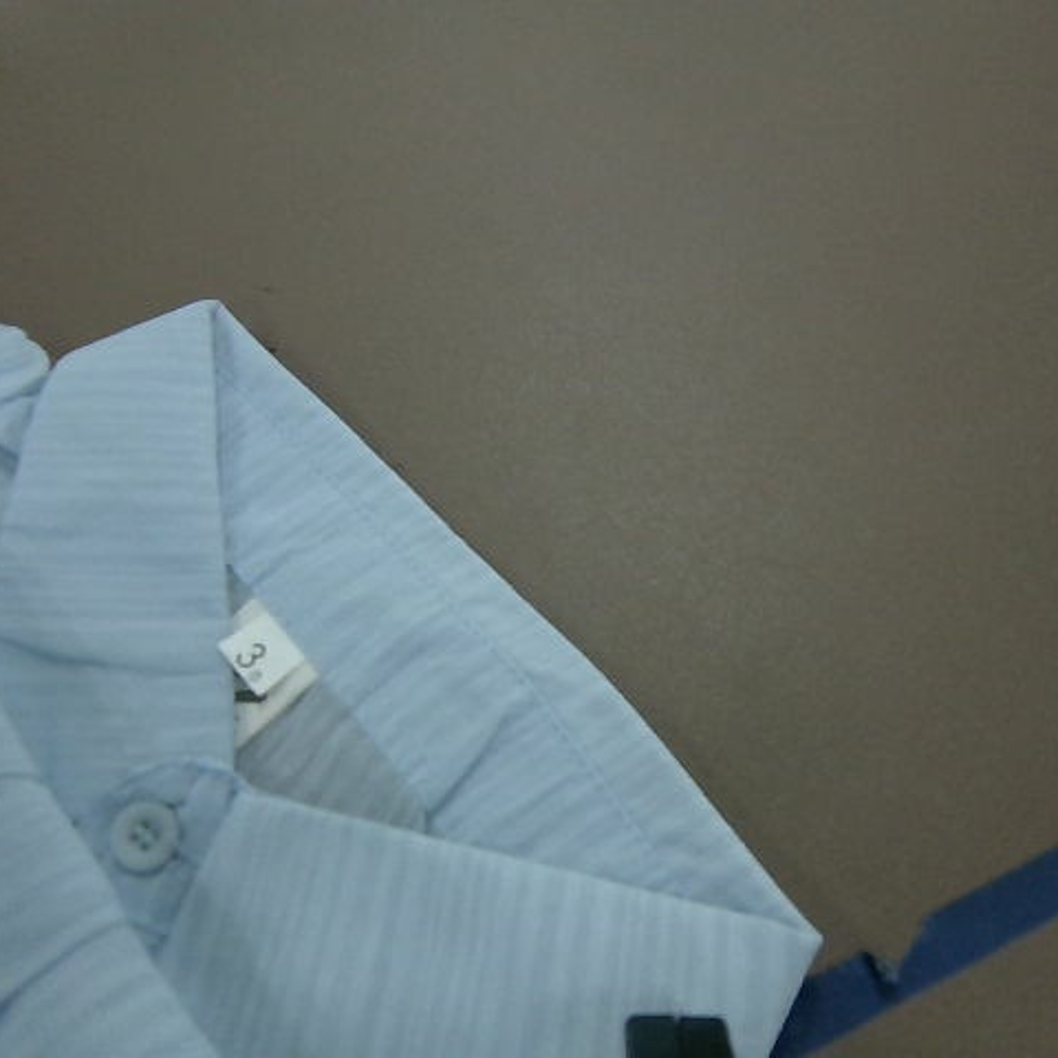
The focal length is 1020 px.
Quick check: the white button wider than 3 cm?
No.

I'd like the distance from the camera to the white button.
Somewhere near 18.6 cm.

